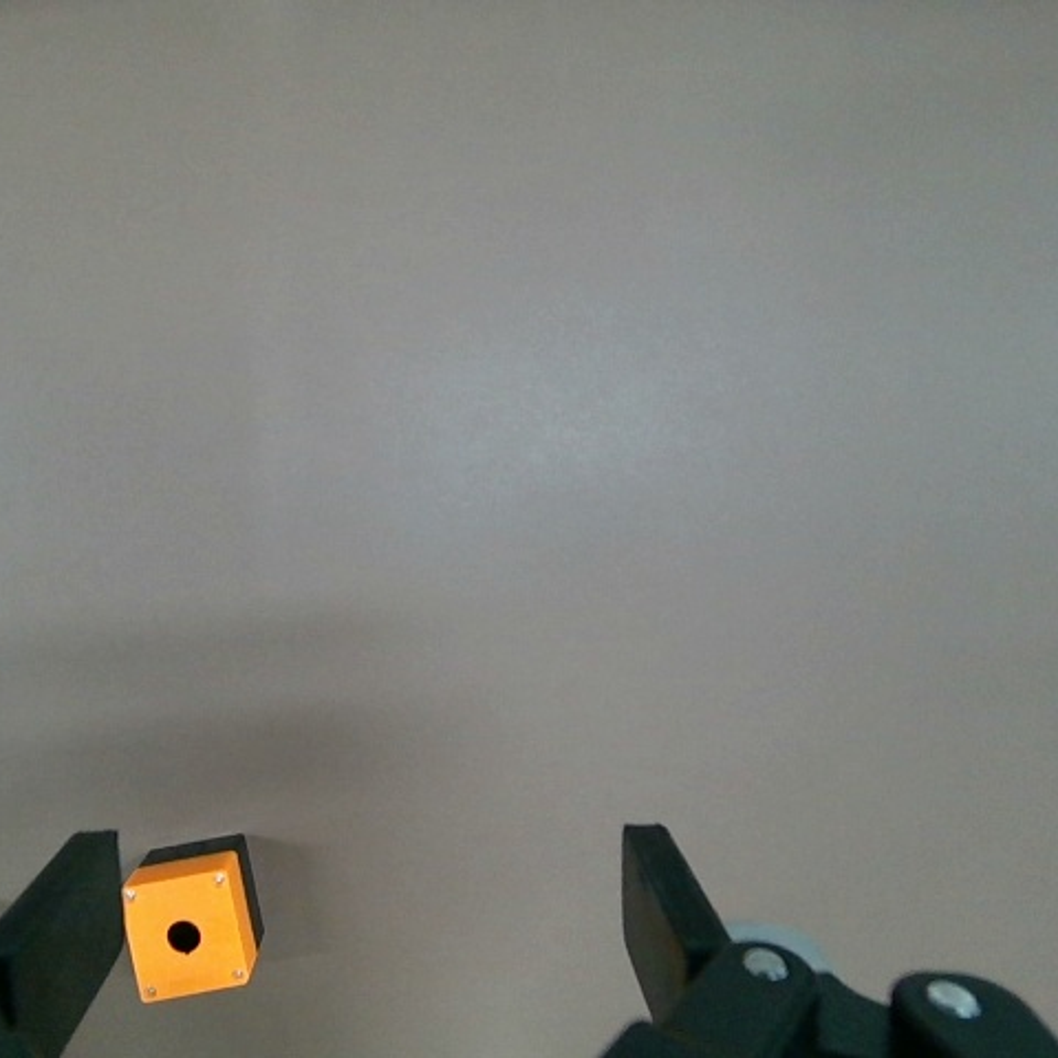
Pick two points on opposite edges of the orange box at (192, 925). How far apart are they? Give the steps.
Actual size ~ 9.4 cm
Endpoints: (178, 847), (205, 990)
Size in the image = sqrt((205 - 178)**2 + (990 - 847)**2) = 146 px
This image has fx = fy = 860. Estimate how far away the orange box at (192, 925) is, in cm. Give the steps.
Distance from the camera = focal length * actual size / size in the image = 860 * 9.4 / 146 = 55.4 cm
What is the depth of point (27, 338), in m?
0.59
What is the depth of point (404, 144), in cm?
59.0
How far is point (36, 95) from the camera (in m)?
0.58
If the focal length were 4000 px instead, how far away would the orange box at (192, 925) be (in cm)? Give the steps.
Distance from the camera = focal length * actual size / size in the image = 4000 * 9.4 / 146 = 257.5 cm
